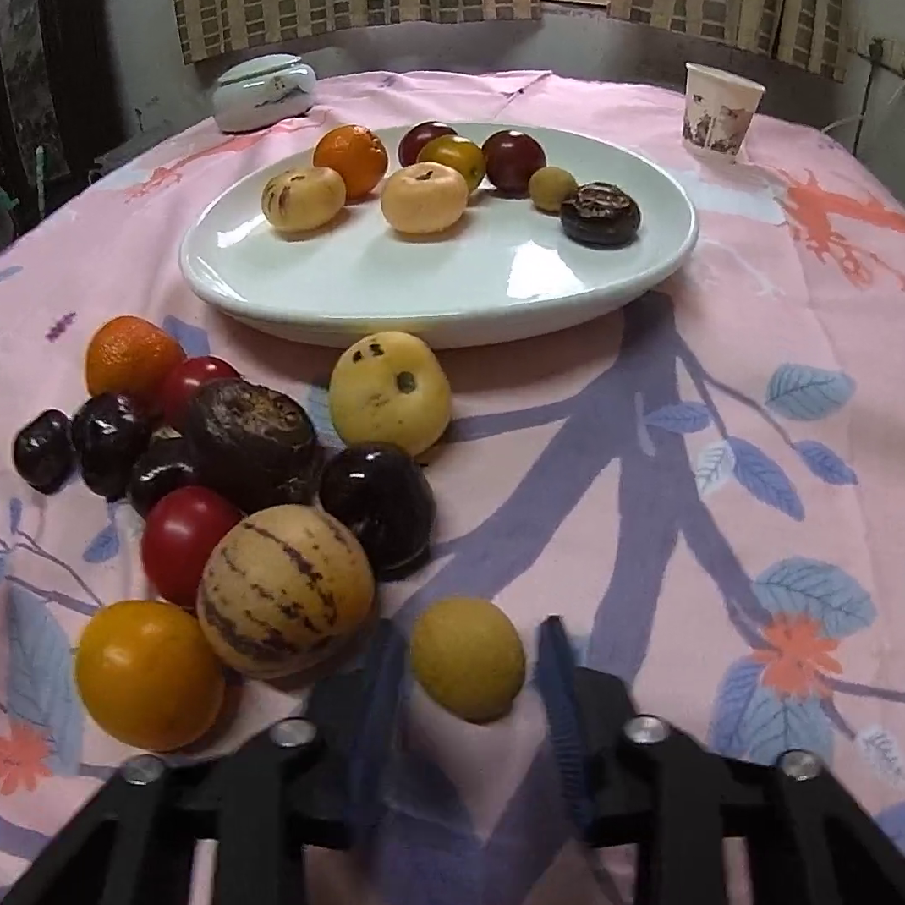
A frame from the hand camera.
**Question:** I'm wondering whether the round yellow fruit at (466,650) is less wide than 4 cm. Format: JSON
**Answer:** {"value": true}

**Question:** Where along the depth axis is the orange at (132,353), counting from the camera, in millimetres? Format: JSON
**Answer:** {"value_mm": 155}

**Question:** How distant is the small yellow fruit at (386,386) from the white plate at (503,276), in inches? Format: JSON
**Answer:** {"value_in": 4}

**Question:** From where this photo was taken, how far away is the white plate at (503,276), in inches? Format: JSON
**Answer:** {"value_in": 8}

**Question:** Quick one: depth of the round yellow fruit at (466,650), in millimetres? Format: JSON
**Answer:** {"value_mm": 108}

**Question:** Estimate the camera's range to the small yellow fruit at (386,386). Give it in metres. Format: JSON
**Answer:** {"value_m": 0.14}

